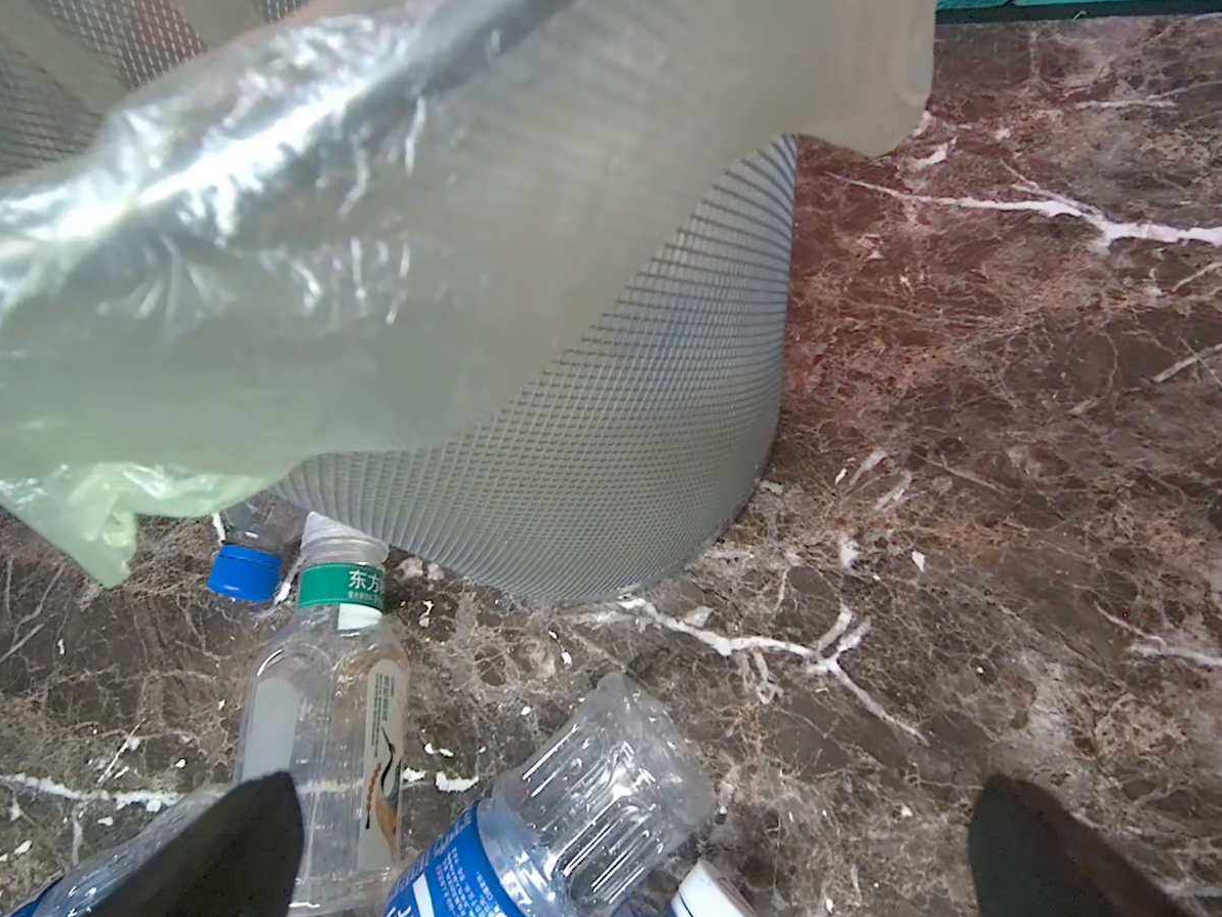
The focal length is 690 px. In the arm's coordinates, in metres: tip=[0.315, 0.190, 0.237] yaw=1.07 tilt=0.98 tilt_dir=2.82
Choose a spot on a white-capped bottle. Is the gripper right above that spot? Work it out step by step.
White-capped bottle: at (333, 678)
Going straight down, the gripper lands at: (759, 820)
Error right in the picture: about -0.172 m
Error up in the picture: about 0.051 m
Picture right, in the arm's axes = (cos(yaw), sin(yaw)) = (cos(1.07), sin(1.07)) = (0.480, 0.877)
Picture up, in the arm's axes = (-sin(yaw), cos(yaw)) = (-0.877, 0.480)
Move = error right * picture right + error up * picture up = -0.172 * (0.480, 0.877) + 0.051 * (-0.877, 0.480) = (-0.127, -0.126) m
New position = tip + move = (0.315, 0.190) + (-0.127, -0.126) = (0.188, 0.064) m
Distance to move = sqrt((-0.127)^2 + (-0.126)^2) = 0.179 m
Lined up (within 0.02 m)? 0.179 >= 0.02, so no
